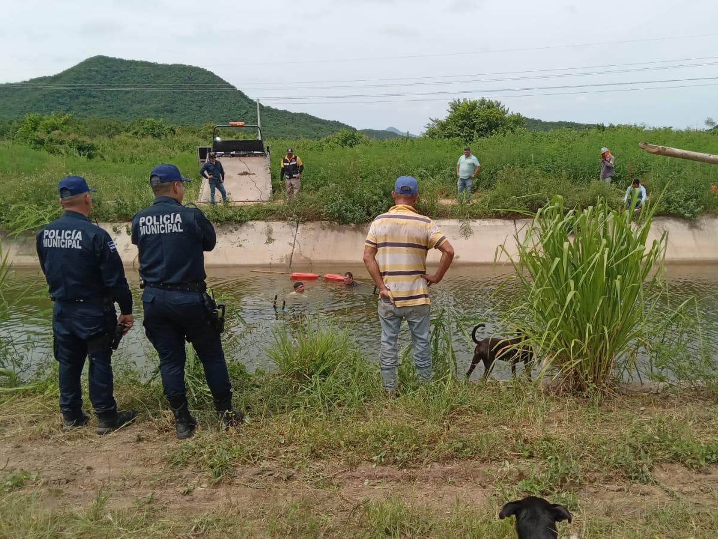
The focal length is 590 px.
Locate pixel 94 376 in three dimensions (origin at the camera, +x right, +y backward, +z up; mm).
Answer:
(-1847, -4281, -747)

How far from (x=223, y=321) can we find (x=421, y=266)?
5.12 ft

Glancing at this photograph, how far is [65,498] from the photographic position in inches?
133

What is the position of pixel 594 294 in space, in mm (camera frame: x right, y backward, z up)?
(1798, -4383, -188)

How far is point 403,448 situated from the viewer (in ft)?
12.0

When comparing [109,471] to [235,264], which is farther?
[235,264]

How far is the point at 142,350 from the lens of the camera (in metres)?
7.07

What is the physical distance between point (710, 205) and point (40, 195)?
16.8 metres

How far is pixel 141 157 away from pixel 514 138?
17.3m

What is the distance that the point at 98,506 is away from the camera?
3124 mm

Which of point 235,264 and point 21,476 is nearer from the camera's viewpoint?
point 21,476

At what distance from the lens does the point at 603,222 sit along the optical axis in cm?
454

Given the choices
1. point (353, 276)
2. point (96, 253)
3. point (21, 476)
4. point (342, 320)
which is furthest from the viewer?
point (353, 276)

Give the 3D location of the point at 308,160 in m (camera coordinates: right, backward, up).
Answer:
(-1.64, -19.71, 3.59)

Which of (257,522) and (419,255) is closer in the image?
(257,522)

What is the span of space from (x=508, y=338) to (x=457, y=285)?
244 inches

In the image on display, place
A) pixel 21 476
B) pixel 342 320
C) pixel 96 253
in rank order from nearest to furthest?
1. pixel 21 476
2. pixel 96 253
3. pixel 342 320

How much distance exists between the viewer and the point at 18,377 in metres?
5.54

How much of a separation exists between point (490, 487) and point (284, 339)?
2.36 m

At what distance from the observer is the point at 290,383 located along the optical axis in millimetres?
4942

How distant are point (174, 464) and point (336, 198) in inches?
446

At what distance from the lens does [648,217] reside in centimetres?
448

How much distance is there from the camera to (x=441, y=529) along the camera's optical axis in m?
2.84
